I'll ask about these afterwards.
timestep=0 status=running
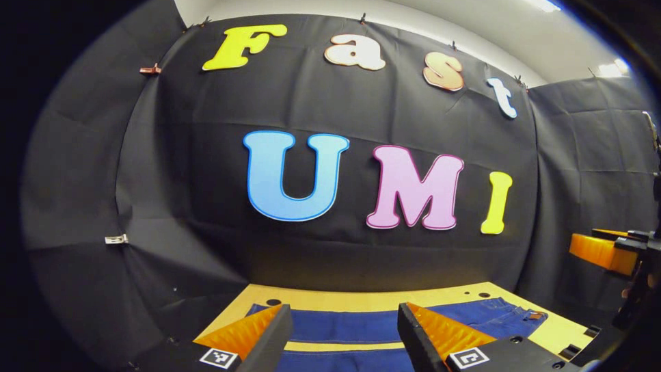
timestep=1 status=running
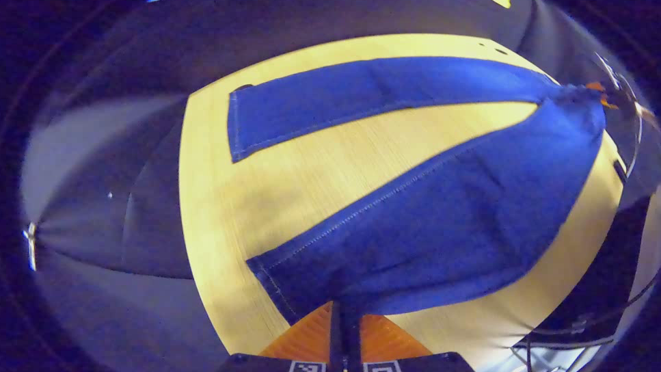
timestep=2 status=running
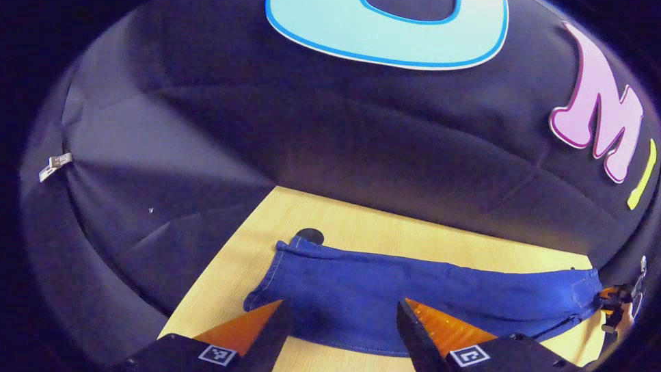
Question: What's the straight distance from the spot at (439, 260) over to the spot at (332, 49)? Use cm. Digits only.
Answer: 44.3

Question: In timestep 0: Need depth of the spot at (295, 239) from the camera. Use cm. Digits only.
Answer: 73.8

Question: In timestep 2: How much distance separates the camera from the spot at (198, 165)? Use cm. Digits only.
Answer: 41.3

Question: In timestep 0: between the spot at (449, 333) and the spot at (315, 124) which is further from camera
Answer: spot at (315, 124)

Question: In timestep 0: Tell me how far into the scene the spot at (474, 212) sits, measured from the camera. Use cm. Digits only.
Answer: 77.4

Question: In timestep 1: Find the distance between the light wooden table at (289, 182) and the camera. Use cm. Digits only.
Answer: 25.1

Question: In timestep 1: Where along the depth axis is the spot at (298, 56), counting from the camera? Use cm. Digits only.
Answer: 39.1

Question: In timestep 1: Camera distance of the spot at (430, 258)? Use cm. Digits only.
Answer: 18.8

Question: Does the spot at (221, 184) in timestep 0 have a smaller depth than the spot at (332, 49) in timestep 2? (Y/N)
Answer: N

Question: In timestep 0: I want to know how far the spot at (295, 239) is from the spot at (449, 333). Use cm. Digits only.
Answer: 69.1

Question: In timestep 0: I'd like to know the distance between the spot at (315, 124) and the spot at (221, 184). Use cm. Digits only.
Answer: 40.4

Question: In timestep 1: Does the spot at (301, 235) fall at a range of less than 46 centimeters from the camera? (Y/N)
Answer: Y

